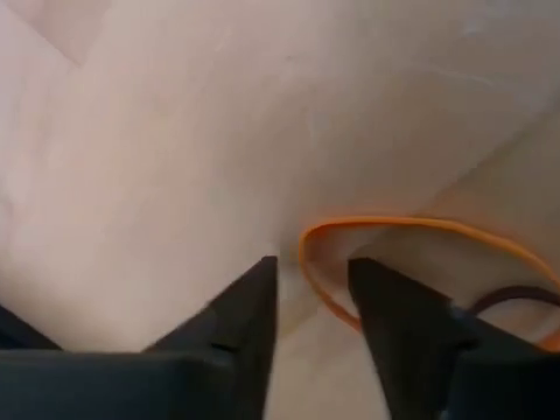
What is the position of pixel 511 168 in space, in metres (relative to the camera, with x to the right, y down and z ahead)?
(0.050, -0.009, 0.080)

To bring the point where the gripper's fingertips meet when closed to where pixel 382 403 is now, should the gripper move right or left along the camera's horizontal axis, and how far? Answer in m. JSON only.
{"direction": "right", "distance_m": 0.022}

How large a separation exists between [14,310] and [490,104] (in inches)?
6.95

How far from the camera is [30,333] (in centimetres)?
15.1

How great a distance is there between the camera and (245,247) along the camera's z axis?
107 millimetres

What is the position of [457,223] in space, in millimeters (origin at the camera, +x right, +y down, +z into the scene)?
(42, 3, 88)

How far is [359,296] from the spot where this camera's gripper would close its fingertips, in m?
0.015

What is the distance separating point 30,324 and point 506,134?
17.5cm

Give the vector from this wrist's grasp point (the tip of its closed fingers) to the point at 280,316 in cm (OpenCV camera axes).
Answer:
(-1.1, 1.2, 0.5)

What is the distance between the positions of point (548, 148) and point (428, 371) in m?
0.051

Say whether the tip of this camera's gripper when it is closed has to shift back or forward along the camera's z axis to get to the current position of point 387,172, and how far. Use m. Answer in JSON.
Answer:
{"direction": "back", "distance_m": 0.022}

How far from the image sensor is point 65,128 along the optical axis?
0.105 meters

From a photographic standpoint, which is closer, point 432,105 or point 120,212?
point 432,105

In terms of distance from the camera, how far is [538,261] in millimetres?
87

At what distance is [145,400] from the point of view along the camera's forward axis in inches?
1.42

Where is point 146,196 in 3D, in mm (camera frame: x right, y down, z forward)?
(-38, -4, 108)

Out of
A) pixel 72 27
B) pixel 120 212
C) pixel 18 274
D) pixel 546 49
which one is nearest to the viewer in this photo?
pixel 546 49

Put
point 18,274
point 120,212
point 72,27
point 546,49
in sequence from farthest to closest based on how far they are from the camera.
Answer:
1. point 18,274
2. point 120,212
3. point 72,27
4. point 546,49

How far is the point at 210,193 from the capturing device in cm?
10.2

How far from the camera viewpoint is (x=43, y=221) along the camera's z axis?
123 millimetres

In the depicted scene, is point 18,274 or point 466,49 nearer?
point 466,49

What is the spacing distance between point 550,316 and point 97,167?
0.413ft

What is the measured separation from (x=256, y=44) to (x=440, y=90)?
4.0 centimetres

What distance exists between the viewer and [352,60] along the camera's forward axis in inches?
3.12

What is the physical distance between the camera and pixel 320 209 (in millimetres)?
96

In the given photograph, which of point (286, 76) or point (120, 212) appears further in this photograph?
point (120, 212)

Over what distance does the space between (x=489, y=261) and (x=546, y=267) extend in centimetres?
1.2
